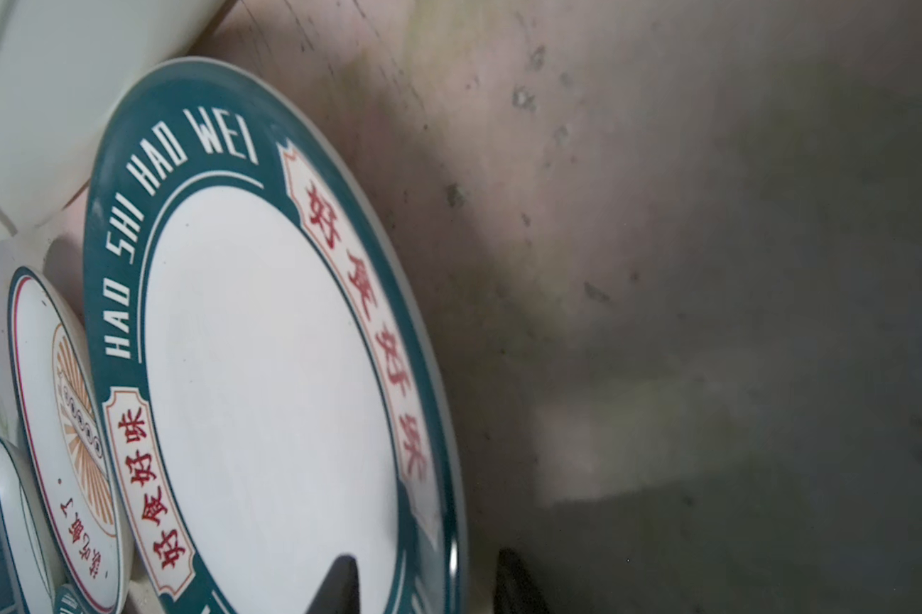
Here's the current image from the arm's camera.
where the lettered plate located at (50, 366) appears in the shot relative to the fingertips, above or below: above
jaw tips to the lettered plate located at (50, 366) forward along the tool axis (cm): 18.5
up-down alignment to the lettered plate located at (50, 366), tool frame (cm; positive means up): -8.2
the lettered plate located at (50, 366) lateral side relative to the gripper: left
